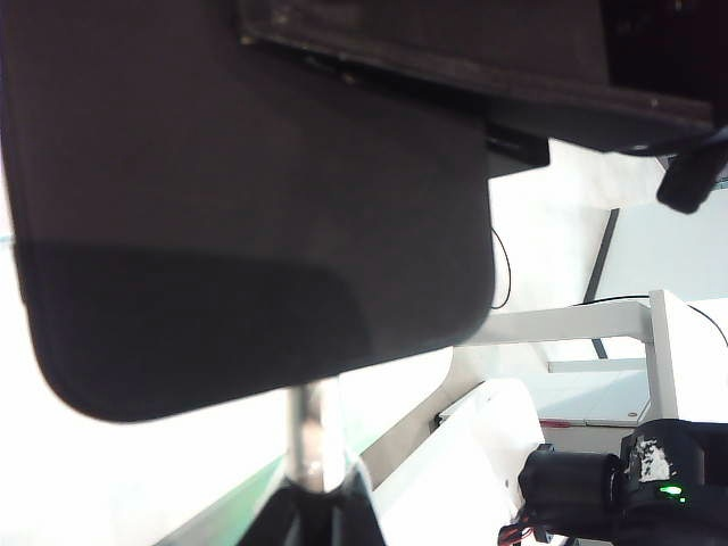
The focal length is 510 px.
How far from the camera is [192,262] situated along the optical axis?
0.242ft

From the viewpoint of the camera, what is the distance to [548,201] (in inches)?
98.78

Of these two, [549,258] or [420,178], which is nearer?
[420,178]

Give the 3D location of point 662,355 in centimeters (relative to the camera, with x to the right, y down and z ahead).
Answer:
(37.7, 10.6, 67.7)

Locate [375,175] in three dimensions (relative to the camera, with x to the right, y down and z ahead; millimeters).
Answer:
(0, -17, 87)

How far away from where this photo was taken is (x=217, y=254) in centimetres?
7.5

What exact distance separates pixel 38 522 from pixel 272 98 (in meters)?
0.229

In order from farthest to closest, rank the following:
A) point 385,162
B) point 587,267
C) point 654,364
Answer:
point 587,267
point 654,364
point 385,162

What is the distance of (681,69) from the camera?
0.081 metres

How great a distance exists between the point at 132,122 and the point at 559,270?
2.618m

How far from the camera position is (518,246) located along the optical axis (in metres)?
2.177

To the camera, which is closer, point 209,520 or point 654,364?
point 209,520

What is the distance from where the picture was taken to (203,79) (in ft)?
0.236

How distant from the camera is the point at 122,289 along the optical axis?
69mm

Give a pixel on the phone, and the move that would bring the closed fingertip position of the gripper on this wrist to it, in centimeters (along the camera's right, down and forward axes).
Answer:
(250, 228), offset (-0.9, -4.5, -1.7)

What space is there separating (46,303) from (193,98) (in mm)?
33

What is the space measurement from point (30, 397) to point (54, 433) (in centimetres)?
1.9

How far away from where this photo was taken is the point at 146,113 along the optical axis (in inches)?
2.69
